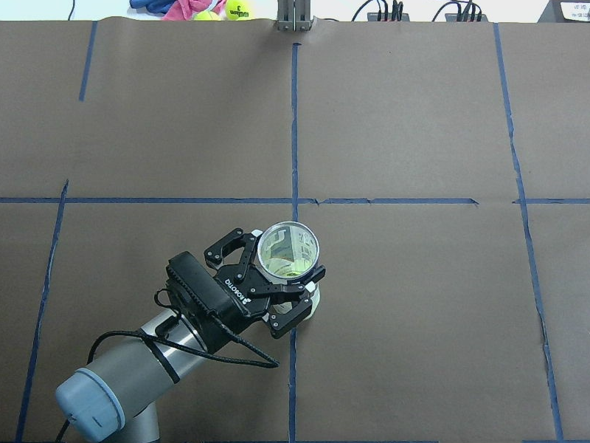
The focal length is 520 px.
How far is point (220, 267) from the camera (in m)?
0.63
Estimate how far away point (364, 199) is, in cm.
89.7
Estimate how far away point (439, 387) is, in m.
0.79
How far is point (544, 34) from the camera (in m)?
1.03
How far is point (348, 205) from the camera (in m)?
0.89
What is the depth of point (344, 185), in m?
0.91
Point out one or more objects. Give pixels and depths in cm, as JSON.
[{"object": "pink and blue cloth pile", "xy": [171, 8], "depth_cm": 116.5}]
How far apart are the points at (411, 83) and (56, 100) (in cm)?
67.5
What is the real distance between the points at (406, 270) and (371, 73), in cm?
40.5
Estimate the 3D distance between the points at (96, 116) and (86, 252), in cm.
27.4
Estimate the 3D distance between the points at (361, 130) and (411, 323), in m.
0.37
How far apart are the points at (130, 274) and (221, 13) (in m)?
0.66
